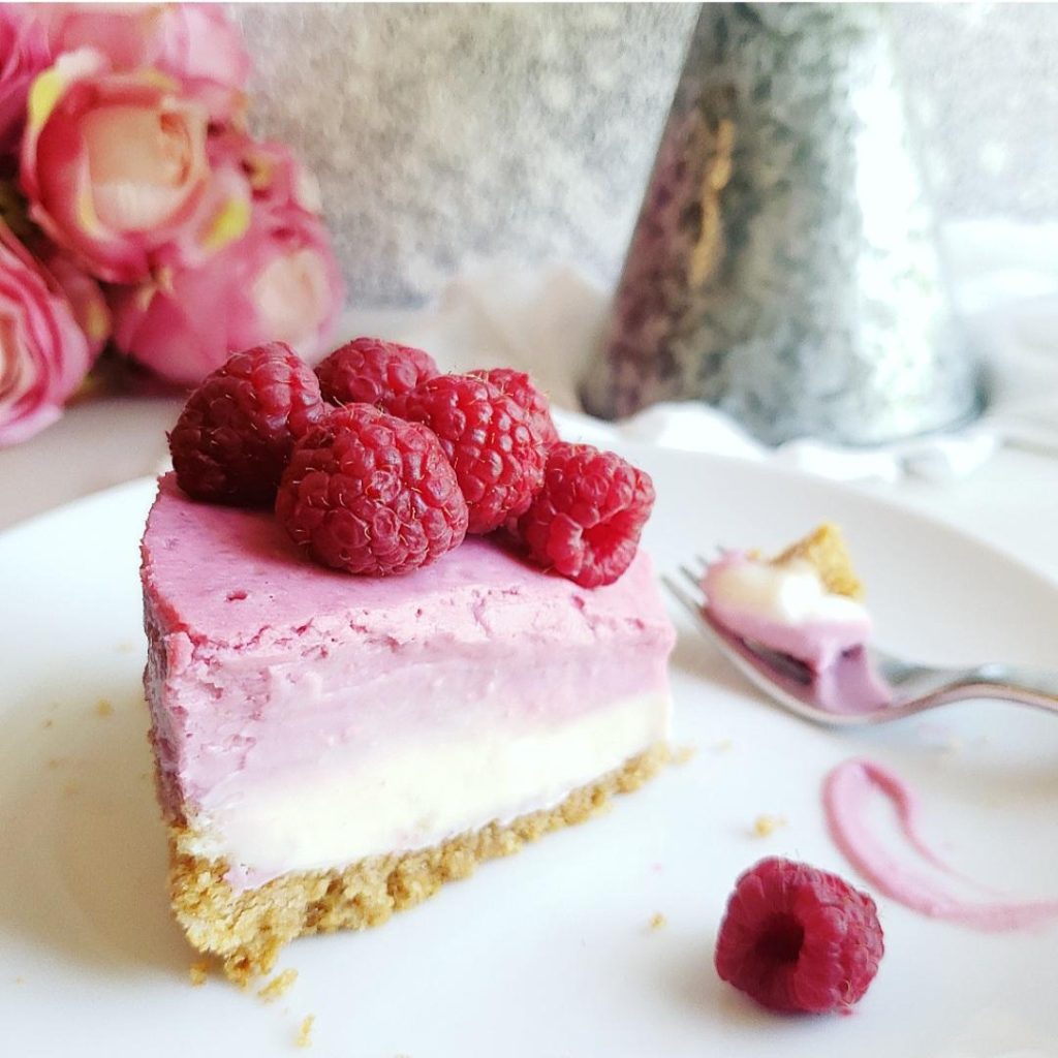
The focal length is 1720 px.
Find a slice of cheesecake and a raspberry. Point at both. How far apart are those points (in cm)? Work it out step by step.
Slice of cheesecake: pixel (375, 720), depth: about 23.5 cm
Raspberry: pixel (370, 493), depth: about 22.1 cm
Gap in the image plane: about 3.1 cm
Depth gap = 23.5 - 22.1 = 1.4 cm
Distance = sqrt(gap in the image plane^2 + depth gap^2) = sqrt(3.1^2 + 1.4^2) = 3.4 cm
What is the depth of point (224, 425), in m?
0.24
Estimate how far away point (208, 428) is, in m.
0.24
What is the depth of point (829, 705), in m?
0.27
